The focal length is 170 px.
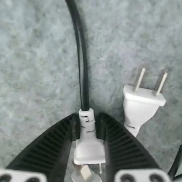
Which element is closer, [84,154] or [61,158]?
[61,158]

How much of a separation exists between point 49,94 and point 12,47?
3.5 cm

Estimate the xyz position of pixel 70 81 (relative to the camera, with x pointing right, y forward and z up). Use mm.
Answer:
(-13, 110, 6)

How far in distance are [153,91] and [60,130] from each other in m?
0.067

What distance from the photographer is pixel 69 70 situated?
4.23 inches

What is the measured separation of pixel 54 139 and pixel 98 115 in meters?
0.035

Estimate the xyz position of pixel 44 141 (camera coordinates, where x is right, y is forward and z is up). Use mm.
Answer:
(-26, 97, -28)

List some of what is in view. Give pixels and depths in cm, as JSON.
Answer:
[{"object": "white plug", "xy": [89, 144], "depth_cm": 12.5}, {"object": "grey carpet", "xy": [12, 59], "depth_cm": 10.3}]

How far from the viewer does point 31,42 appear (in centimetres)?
9.9

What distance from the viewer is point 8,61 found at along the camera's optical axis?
4.07 inches

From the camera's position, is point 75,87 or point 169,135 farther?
point 169,135

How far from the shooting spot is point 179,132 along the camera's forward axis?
0.135 metres

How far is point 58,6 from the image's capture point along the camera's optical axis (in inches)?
3.70

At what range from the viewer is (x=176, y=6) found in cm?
9.8

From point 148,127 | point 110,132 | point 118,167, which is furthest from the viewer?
point 148,127

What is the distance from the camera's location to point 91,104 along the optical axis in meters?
0.120

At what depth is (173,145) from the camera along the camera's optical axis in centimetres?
14.1

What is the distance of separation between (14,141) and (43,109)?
0.036 meters
